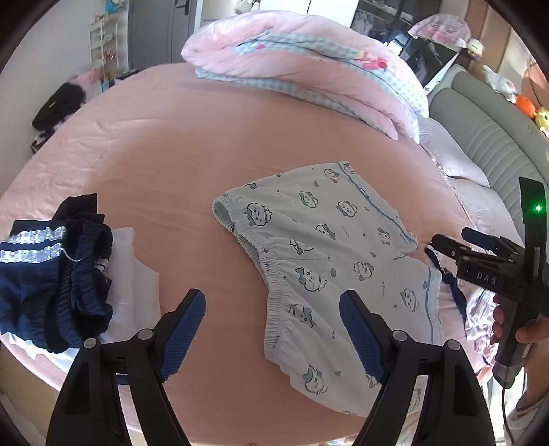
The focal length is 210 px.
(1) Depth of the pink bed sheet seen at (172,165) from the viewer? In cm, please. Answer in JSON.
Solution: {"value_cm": 34.7}
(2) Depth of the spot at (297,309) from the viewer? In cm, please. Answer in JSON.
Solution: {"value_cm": 22.2}
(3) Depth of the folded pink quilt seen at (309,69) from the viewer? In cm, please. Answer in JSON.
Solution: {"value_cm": 50.4}
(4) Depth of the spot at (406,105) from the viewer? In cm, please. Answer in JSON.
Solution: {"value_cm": 54.7}
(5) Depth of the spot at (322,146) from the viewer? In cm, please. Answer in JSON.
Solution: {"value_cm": 47.8}
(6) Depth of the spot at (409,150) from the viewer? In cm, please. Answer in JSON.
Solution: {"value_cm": 63.2}
